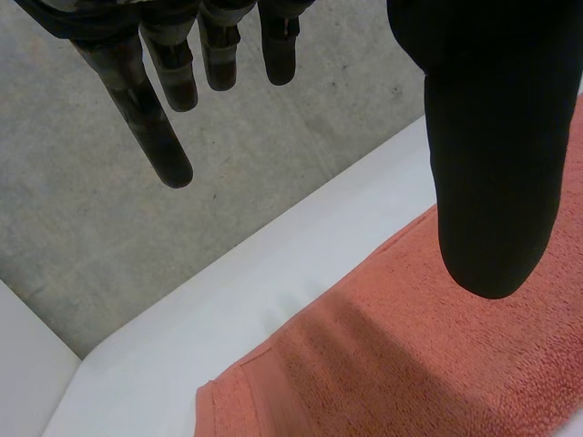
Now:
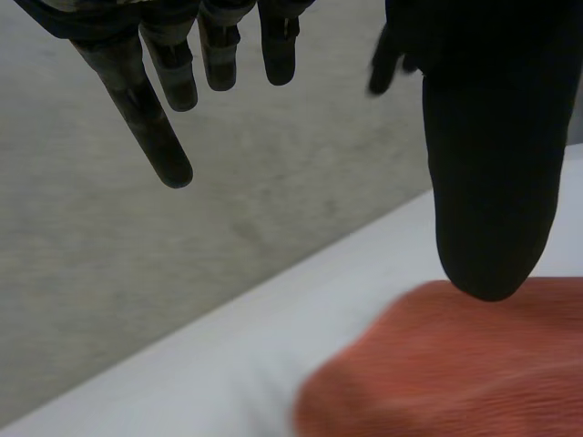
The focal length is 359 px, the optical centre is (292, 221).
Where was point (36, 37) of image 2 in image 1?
out of view
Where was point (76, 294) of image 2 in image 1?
[181, 197]
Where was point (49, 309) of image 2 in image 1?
[162, 211]
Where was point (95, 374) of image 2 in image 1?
[208, 264]
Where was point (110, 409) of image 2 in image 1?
[237, 277]
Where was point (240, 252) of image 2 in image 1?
[316, 146]
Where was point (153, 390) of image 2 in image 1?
[270, 258]
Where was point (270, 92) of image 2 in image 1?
out of view
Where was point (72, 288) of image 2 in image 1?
[177, 192]
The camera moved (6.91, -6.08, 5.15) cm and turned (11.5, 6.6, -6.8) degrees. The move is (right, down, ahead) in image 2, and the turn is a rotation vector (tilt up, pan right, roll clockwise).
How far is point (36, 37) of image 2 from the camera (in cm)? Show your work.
Match in image 1: out of view, so can't triangulate
Depth by eye ~ 54.1 cm
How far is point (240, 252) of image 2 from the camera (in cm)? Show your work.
Match in image 1: (316, 146)
Lens distortion: small
Without the rotation = (316, 146) rotated by (-11.5, -6.6, 6.8) degrees = (279, 220)
Shift in x = 279 - 240 = 39 px
Pixels from centre = 279 - 292 = -13 px
Depth = (focal length * move right - pixels from centre * move ahead) / shift = (359 * 6.91 - (-13) * 5.15) / 39 = (2480.69 - (-66.95)) / 39 = 2547.64 / 39 = 65.3 cm
